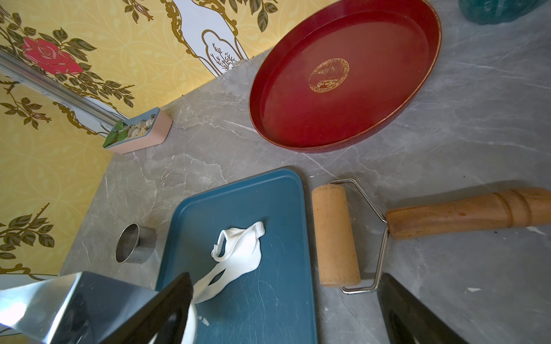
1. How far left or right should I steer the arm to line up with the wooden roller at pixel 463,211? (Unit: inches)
Right 6.1in.
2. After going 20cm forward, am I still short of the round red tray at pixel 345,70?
Yes.
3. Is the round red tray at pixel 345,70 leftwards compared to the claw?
No.
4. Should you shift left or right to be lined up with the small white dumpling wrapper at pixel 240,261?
Left.
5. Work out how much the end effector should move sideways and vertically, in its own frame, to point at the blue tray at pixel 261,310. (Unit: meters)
Left 0.025m / down 0.154m.
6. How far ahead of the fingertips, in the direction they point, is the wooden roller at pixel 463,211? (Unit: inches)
Approx. 2.8in.
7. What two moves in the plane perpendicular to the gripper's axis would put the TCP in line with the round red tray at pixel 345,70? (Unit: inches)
Right 4.1in / up 3.4in.
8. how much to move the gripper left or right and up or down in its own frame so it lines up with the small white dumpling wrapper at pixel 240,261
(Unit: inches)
Left 2.3in / down 5.2in.
